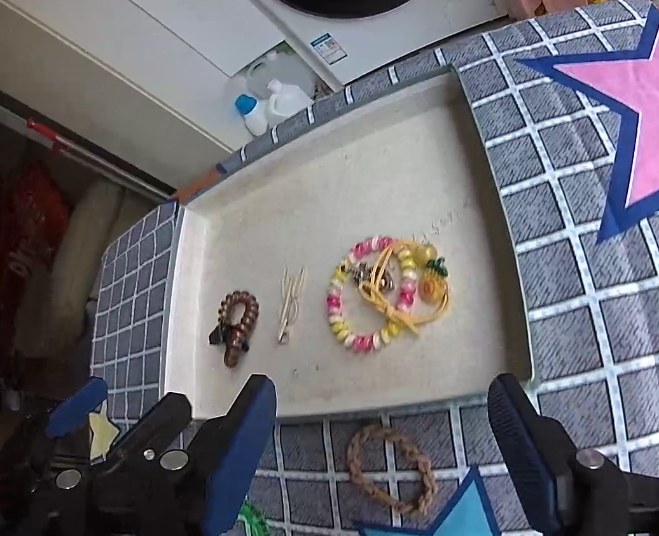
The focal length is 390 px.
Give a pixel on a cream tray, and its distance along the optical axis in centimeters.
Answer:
(327,191), 30.2 centimeters

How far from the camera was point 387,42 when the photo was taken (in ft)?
3.372

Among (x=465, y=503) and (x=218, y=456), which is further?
(x=465, y=503)

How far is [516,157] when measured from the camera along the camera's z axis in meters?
0.221

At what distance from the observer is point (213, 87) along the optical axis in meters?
1.074

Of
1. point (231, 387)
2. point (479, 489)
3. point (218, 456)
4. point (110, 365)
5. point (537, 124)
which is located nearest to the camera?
point (218, 456)

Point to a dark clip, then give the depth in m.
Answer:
(217, 336), 0.295 m

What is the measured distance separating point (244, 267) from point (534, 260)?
0.762 ft

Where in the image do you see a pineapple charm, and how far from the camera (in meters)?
(432, 287), 0.213 meters

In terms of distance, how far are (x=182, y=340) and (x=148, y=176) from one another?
95.5 centimetres

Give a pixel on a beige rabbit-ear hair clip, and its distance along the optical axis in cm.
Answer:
(289,303), 28.6 cm

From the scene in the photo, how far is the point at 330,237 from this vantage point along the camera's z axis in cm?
28.4

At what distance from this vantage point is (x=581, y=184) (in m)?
0.189

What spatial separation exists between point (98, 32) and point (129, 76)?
16.6 centimetres

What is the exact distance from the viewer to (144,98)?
0.838 metres

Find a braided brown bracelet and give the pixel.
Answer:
[391,468]

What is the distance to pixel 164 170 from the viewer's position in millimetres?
1104

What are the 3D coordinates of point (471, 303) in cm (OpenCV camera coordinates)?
(7.8, 2.0, 20.7)

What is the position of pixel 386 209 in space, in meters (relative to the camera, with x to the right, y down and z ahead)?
(0.038, -0.040, 0.263)

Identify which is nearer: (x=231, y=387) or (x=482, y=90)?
(x=482, y=90)

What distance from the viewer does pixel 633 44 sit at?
186mm

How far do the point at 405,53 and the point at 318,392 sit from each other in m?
1.136
